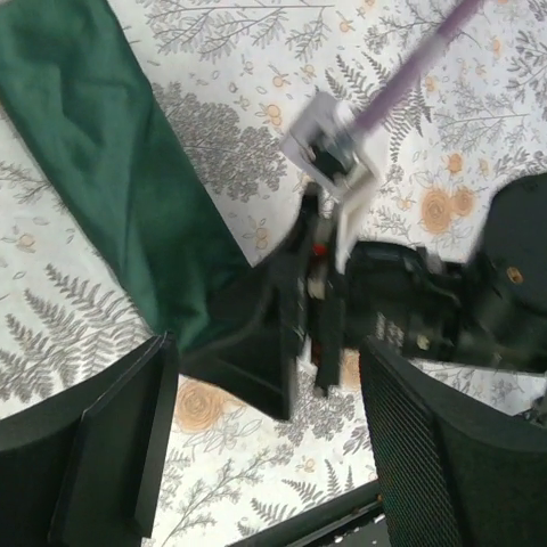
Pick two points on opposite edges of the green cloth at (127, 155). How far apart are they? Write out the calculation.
True size ≈ 8.3 cm
Endpoints: (59, 195), (171, 130)
Size in the image = sqrt((171 - 59)^2 + (195 - 130)^2) = 129 px
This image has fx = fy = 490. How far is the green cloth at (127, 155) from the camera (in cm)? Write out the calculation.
Distance = focal length * true size / size in the image = 490 * 8.3 / 129 = 31.5 cm
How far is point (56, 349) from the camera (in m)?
0.30
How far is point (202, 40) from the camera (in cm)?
35.0
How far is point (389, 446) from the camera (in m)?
0.11
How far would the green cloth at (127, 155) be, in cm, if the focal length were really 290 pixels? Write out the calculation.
Distance = focal length * true size / size in the image = 290 * 8.3 / 129 = 18.7 cm
